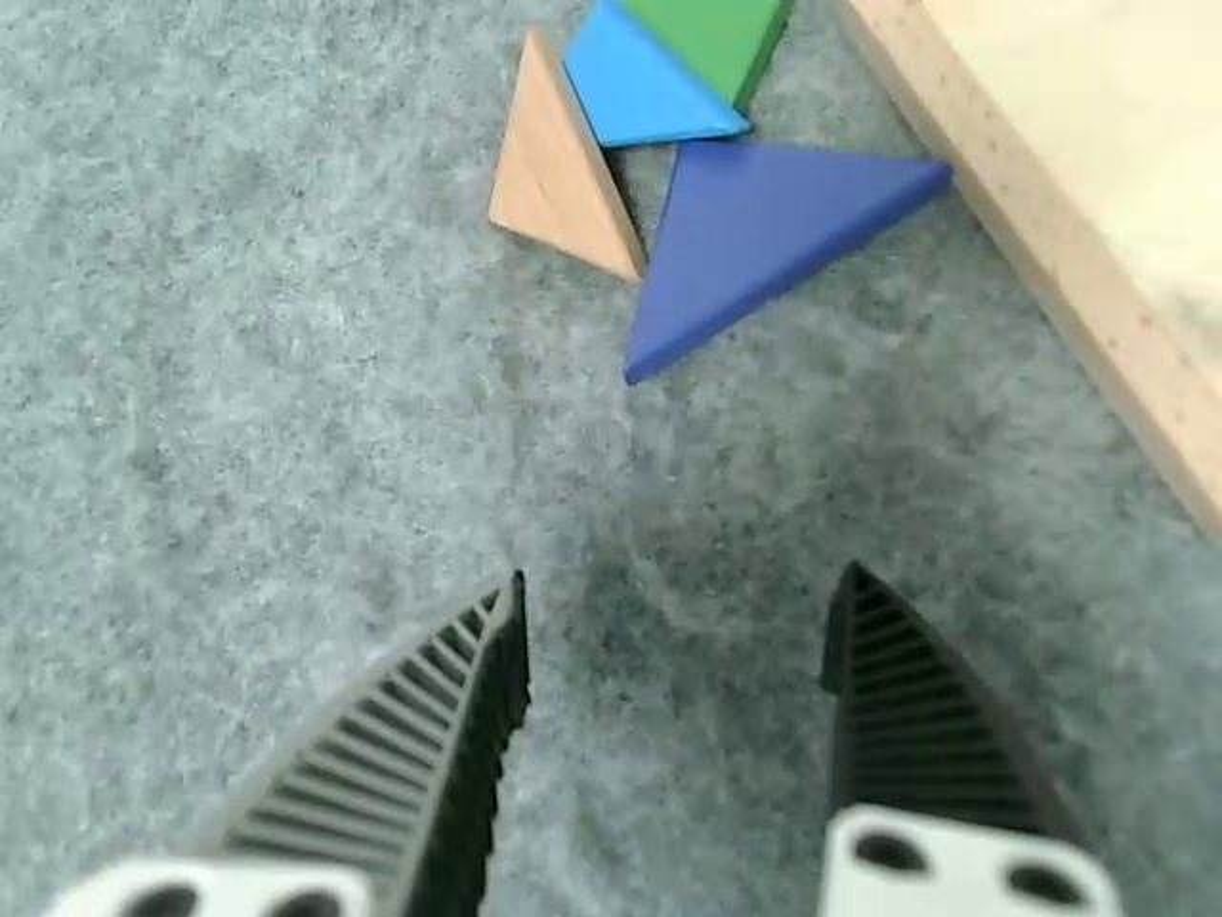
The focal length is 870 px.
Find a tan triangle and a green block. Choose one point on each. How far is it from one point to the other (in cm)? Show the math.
Tan triangle: at (554, 191), depth ≈ 14.5 cm
Green block: at (722, 39), depth ≈ 14.9 cm
Gap in the image plane ≈ 3.9 cm
Depth gap = 14.9 − 14.5 = 0.4 cm
Total distance = √(gap in the image plane² + depth gap²) = √(3.9² + 0.4²) = 3.9 cm
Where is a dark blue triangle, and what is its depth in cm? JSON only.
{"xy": [760, 214], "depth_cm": 14.0}
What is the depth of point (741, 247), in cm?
13.9
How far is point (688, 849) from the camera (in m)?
0.125
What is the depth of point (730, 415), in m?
0.137
